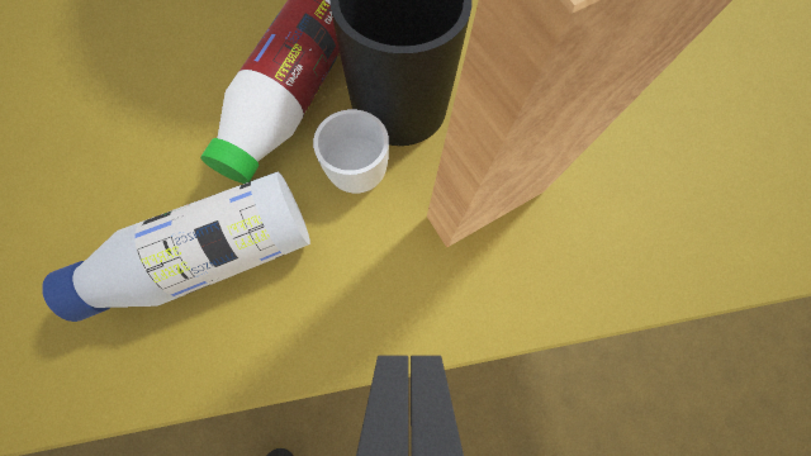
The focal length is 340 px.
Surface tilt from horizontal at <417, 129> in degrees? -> 88
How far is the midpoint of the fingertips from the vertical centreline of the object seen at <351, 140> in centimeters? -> 13.1
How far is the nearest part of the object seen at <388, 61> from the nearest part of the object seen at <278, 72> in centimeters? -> 1.6
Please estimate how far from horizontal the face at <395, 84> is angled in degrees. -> 90
